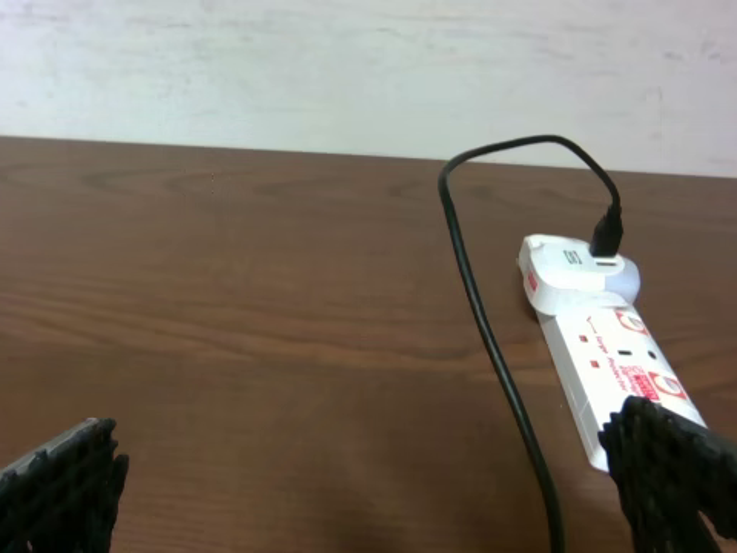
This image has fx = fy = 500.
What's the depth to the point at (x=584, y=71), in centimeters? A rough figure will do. 54 centimeters
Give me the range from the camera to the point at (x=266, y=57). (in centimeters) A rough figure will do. 55 centimeters
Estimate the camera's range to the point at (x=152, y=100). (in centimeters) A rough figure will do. 57 centimeters
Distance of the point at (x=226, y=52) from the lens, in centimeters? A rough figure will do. 54 centimeters
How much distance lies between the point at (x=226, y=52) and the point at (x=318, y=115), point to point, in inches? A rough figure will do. 5 inches
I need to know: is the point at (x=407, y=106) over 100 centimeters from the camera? No
